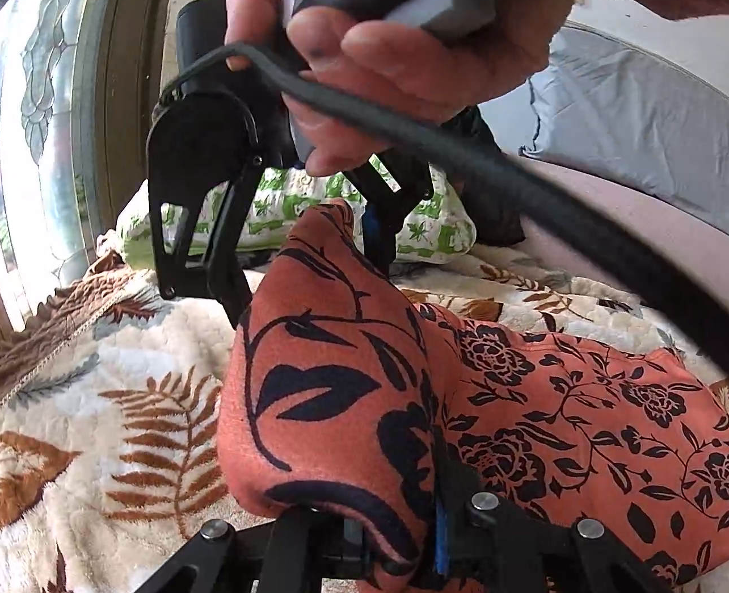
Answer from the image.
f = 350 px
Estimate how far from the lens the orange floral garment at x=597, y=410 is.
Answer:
21.7 cm
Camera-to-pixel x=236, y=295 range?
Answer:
16.1 cm
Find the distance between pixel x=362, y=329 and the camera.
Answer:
10.4 cm
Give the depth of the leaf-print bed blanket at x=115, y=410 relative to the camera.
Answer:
22.6 cm
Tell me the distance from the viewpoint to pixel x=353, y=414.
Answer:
8.1 cm
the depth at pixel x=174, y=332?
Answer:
32.2 cm
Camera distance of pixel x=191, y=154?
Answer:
11.7 cm
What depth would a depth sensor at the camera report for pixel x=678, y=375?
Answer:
25.5 cm
